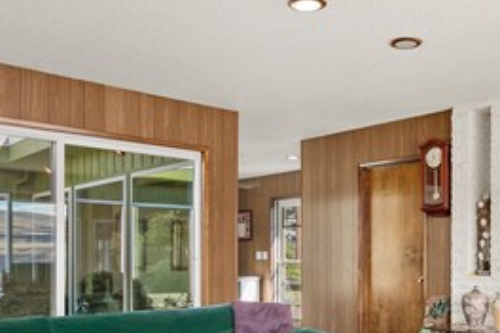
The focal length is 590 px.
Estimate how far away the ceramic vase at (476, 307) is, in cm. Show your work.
Opposite edges: (474, 286), (474, 328)
True size ≈ 34.2 cm
Size in the image = 328 - 286 = 42 px
Depth = focal length * true size / size in the image = 590 * 34.2 / 42 = 480.4 cm
